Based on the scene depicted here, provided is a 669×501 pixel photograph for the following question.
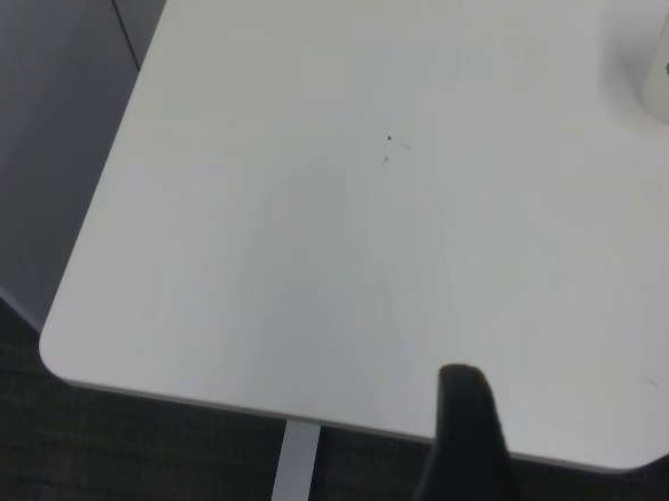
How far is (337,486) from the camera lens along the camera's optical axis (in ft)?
3.935

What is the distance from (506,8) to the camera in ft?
2.076

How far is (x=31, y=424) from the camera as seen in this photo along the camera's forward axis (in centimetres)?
125.7

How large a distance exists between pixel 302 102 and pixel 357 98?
0.046 m

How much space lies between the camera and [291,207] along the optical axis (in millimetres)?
543

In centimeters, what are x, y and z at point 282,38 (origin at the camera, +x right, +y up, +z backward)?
(-4.6, 18.7, -62.2)

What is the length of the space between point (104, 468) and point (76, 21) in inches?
28.90

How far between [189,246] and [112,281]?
0.196ft

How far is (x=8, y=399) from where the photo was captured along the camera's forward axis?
1.279 meters

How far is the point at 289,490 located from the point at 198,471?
0.540 feet

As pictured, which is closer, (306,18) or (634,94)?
(634,94)

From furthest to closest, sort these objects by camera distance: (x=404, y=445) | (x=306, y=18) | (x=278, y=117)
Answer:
(x=404, y=445) → (x=306, y=18) → (x=278, y=117)

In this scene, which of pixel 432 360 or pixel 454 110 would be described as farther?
pixel 454 110

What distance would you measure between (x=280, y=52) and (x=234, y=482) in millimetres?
829

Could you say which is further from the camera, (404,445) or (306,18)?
(404,445)

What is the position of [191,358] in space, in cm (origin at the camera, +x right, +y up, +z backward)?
(-9.8, -7.5, -48.9)

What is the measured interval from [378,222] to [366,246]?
0.076 ft

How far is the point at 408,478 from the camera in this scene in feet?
3.944

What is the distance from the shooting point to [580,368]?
47.9 centimetres

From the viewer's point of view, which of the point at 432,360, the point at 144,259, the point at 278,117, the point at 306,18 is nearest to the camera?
the point at 432,360

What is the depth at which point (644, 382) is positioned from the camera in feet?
1.555

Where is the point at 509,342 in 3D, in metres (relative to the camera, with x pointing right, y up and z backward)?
(0.122, -0.065, -0.489)

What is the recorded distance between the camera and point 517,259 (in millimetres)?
519
